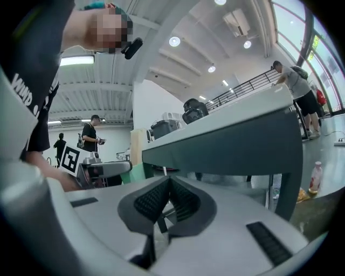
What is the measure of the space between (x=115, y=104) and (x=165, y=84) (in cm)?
449.1

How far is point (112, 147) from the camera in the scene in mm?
3689

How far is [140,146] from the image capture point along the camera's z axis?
9.15 inches

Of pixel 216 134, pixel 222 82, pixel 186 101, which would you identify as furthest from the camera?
pixel 222 82

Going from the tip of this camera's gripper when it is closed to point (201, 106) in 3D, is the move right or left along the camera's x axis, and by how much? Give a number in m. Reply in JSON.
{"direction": "right", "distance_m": 0.392}

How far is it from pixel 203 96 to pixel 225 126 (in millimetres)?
7894

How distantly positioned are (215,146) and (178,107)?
3.817m

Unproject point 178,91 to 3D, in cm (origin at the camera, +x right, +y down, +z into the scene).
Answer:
(58.4, -417.3, 676.5)

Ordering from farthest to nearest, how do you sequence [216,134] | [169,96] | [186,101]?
1. [169,96]
2. [186,101]
3. [216,134]

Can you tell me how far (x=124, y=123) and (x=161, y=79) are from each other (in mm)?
4194

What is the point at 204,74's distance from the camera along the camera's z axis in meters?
5.077

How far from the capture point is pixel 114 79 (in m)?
1.763

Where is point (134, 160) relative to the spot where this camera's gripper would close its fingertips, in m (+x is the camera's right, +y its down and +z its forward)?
(-0.097, 0.011, 0.105)

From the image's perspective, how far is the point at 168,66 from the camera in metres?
4.447

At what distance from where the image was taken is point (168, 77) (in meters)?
5.280

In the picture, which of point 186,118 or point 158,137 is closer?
point 186,118

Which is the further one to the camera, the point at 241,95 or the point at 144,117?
the point at 241,95

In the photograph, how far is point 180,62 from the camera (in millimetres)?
4159

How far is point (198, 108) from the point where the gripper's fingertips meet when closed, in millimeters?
1071

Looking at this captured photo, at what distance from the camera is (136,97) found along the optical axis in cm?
178.0

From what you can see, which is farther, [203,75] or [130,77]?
[203,75]

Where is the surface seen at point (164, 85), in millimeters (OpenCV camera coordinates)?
(-607, -4199, 5893)

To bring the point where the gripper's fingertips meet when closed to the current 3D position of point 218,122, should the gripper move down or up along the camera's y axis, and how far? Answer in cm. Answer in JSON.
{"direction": "up", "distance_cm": 7.8}

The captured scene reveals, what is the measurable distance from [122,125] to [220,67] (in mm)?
7251

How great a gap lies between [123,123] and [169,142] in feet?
15.794

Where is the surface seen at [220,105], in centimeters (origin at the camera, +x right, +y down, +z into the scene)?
(352.1, -229.7, 518.8)

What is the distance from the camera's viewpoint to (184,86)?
6359 mm
